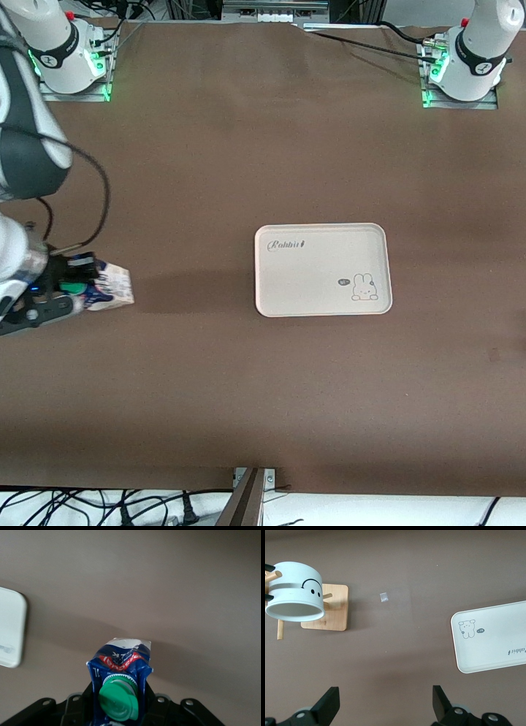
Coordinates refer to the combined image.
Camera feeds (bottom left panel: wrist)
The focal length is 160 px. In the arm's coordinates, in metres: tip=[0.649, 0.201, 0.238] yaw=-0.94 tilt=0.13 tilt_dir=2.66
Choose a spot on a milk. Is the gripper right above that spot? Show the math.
Milk: pixel (122, 660)
Where the gripper would land: (121, 686)
Offset right in the image ≈ 0.005 m
Offset up in the image ≈ 0.034 m
Image right, in the arm's axes = (cos(yaw), sin(yaw)) = (cos(-0.94), sin(-0.94)) = (0.590, -0.808)
Image up, in the arm's axes = (-sin(yaw), cos(yaw)) = (0.808, 0.590)
Move = offset right × image right + offset up × image up = 0.005 × (0.590, -0.808) + 0.034 × (0.808, 0.590) = (0.030, 0.016) m
Goal = tip + move = (0.649, 0.201) + (0.030, 0.016) = (0.679, 0.217) m
Distance to move = √(0.030² + 0.016²) = 0.034 m
Lined up (within 0.02 m)? 0.034 ≥ 0.02, so no
